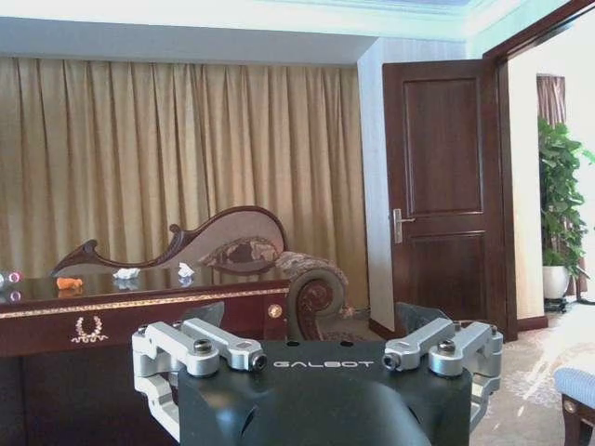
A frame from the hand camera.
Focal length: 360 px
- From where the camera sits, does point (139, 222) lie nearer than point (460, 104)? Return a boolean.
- False
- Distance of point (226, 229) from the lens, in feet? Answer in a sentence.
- Point (226, 229) sits about 8.7 feet away.
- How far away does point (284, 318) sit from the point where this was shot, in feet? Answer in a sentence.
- The camera is 3.7 feet from point (284, 318).
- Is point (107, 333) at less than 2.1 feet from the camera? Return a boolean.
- False
